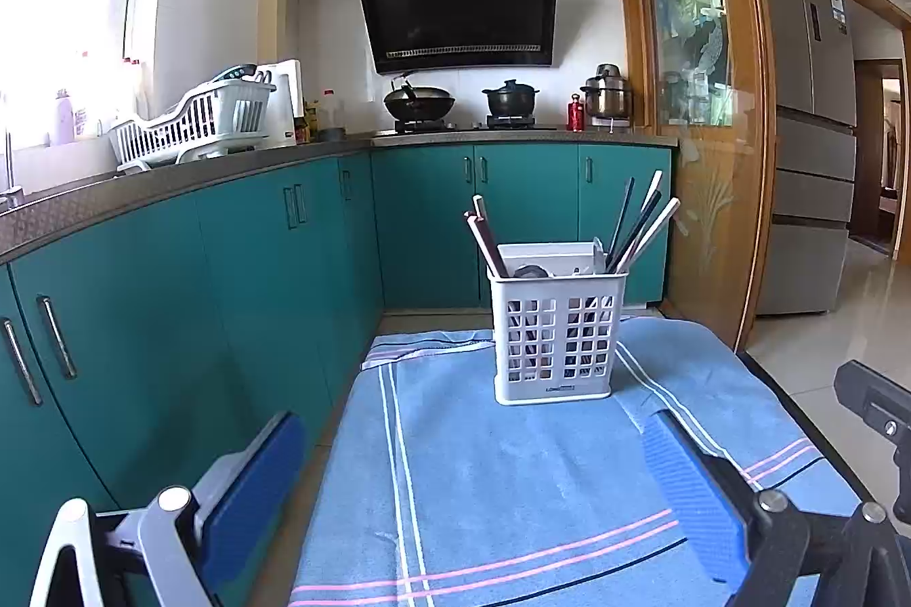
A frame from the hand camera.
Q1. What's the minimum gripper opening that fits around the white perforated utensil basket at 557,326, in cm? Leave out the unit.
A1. 13.7

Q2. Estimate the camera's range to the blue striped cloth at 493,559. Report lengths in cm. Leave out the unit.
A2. 28.1

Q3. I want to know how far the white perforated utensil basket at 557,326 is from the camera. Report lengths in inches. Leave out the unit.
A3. 17.1

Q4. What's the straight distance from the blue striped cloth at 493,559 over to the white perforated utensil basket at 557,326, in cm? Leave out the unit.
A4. 24.3

